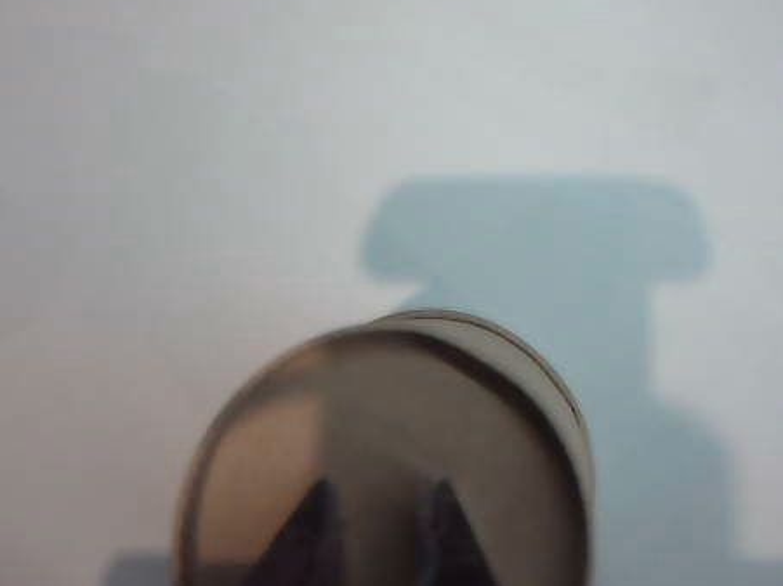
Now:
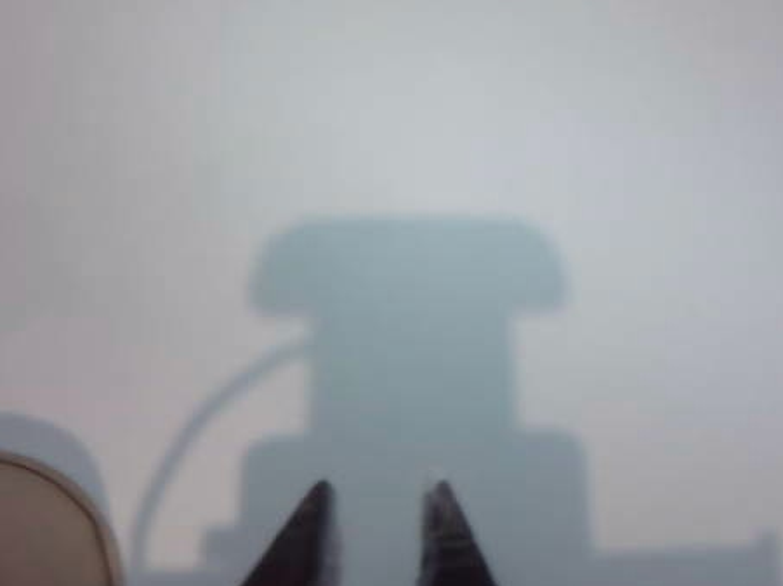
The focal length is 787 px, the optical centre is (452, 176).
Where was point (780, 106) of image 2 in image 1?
out of view
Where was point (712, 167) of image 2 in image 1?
out of view
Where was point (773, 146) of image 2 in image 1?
out of view
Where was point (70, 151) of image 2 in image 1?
[565, 27]
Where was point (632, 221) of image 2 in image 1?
out of view
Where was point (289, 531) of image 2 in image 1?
on the gripper
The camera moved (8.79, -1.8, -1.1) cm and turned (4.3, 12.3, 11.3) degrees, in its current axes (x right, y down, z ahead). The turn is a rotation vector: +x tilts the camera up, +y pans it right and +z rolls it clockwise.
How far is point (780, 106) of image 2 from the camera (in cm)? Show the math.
Same point in image 1: out of view, so can't triangulate
Depth ≈ 26.1 cm
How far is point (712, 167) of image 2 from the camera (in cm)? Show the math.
Same point in image 1: out of view, so can't triangulate
Depth ≈ 25.0 cm
